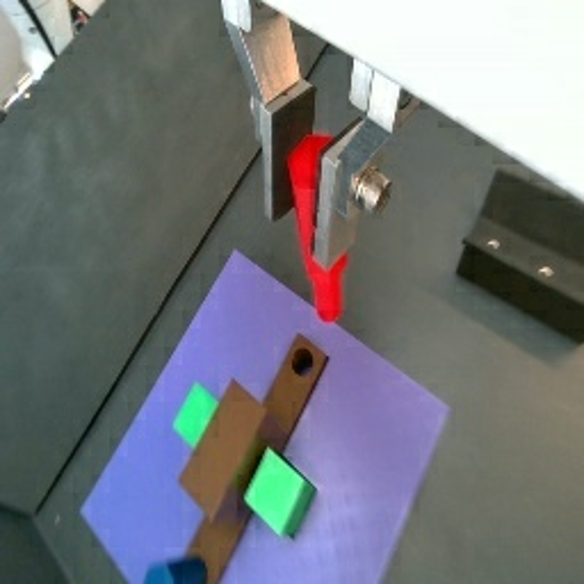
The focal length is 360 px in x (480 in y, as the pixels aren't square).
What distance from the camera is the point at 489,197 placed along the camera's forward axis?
375 mm

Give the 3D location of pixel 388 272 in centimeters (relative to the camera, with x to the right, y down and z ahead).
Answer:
(11.4, -1.8, 39.1)

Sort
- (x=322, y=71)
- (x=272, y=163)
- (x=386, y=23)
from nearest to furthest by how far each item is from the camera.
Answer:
(x=386, y=23)
(x=272, y=163)
(x=322, y=71)

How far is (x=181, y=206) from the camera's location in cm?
43.3

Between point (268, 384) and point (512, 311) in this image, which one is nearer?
point (268, 384)

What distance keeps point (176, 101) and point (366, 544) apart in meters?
0.40

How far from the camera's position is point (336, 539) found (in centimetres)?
26.9

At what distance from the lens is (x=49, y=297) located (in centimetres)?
37.0

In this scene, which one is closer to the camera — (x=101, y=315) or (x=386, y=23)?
(x=386, y=23)

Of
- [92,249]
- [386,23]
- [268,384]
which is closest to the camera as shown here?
[386,23]

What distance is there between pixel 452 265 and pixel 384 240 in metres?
0.07

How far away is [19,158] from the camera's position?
0.35 meters

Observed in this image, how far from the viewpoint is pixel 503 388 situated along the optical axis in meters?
0.33

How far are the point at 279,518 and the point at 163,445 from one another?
13.8cm

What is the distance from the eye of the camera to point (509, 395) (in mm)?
327

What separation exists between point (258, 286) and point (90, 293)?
0.19 m

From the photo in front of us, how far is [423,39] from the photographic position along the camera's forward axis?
2.55 inches

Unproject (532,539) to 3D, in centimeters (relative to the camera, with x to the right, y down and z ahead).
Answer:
(20.2, 15.0, 28.9)

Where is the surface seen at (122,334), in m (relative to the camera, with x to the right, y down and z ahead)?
(-0.187, 0.034, 0.408)

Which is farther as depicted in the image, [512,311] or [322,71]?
[322,71]

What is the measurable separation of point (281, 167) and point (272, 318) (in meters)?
0.20

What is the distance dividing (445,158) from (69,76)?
42.4 cm

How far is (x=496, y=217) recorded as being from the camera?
1.234 ft
